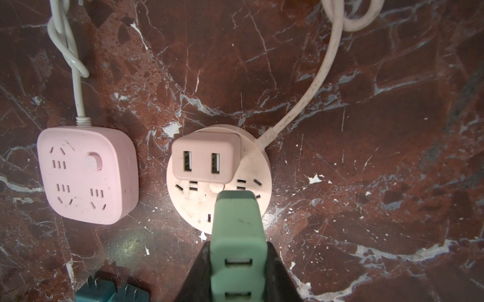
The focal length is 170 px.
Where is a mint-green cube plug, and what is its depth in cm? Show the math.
Pixel: (237, 227)
Endpoints: (210, 246), (267, 246)
Size in the image = 267 - 210 = 57 px
Real size ≈ 2.5 cm
Depth = focal length × real size / size in the image = 170 × 2.5 / 57 = 7.5 cm
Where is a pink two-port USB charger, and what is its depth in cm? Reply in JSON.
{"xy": [207, 159], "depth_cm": 10.5}
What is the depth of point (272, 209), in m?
0.186
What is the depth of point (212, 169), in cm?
10.7
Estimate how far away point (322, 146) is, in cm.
16.5
